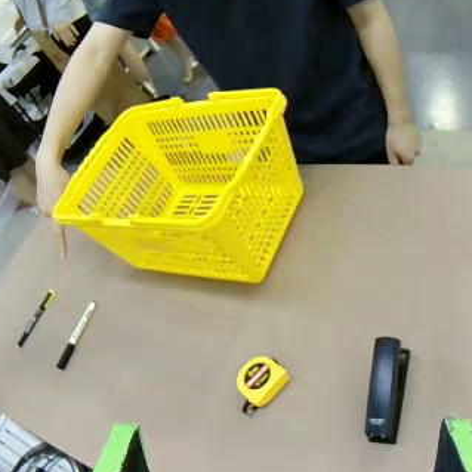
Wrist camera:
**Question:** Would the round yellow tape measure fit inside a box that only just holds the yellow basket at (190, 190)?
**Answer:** Yes.

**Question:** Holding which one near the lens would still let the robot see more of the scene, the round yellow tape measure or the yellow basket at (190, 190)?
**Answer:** The round yellow tape measure.

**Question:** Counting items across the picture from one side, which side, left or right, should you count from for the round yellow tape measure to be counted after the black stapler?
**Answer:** Right.

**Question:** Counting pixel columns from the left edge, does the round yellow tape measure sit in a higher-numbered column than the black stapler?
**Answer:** No.

